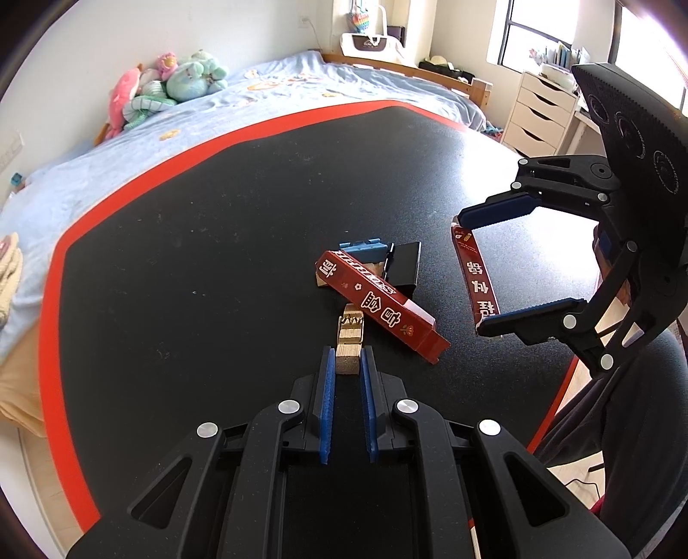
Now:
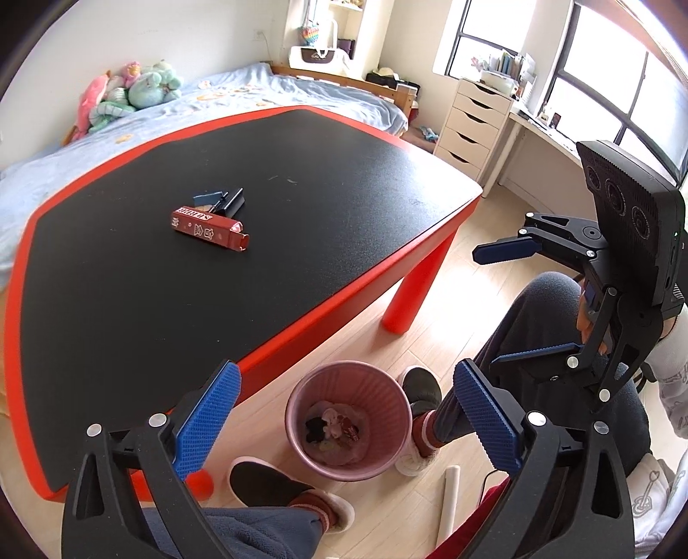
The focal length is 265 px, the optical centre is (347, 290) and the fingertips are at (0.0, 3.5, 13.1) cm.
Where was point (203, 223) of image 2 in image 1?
[383, 297]
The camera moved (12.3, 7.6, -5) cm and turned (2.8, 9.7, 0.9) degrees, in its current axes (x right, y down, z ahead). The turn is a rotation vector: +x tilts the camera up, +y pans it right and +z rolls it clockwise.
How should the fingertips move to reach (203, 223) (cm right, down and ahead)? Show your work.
Same point in image 1: (383, 297)
Lens distortion: too large to triangulate
Estimated depth ≈ 21.0 cm
Right of the camera ≈ -13.2 cm
Down from the camera ≈ -6.1 cm
Offset = (right, down, depth) - fingertips = (-13.2, -6.1, 21.0) - (0.0, 3.5, 13.1) = (-13.2, -9.6, 7.9) cm
Would the fingertips close on that exact spot? no
